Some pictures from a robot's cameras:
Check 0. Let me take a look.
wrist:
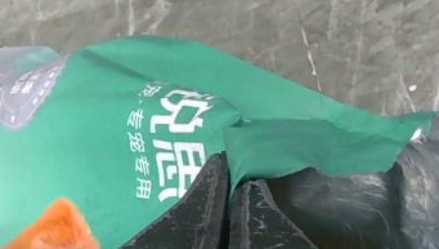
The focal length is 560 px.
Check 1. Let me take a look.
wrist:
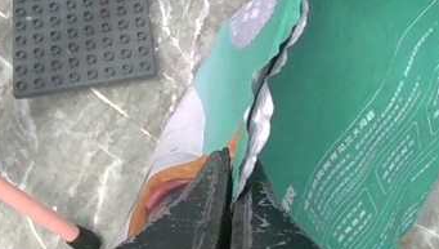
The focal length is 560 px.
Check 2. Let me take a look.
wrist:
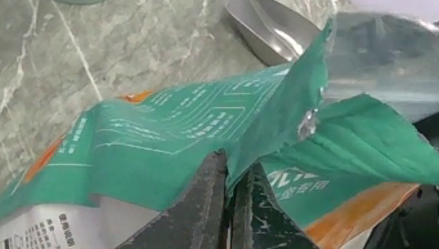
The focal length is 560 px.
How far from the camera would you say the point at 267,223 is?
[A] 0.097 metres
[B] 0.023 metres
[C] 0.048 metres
A

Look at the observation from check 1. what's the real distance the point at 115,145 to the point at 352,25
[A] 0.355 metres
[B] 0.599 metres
A

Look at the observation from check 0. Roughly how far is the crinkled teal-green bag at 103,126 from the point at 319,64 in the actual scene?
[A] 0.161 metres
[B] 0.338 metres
B

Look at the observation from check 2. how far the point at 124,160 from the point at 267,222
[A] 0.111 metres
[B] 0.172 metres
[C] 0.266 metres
A

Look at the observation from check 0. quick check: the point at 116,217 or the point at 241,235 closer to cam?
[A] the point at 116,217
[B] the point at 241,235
B

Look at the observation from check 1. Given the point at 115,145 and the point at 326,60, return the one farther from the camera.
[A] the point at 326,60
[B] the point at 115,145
B

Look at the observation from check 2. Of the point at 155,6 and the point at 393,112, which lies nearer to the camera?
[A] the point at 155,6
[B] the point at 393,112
B

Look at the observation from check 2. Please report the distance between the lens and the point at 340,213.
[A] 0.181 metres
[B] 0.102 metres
A

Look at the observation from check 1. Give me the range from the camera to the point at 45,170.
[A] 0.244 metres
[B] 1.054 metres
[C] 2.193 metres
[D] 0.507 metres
D

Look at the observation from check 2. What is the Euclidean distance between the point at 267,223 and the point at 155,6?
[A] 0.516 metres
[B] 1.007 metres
A

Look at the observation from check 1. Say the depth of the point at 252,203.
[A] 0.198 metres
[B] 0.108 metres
B

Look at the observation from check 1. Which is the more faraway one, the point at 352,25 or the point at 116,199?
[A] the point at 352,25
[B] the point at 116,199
B

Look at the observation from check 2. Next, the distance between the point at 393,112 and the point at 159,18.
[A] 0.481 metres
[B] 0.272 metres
A

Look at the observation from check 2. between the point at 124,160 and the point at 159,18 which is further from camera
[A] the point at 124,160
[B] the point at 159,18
B

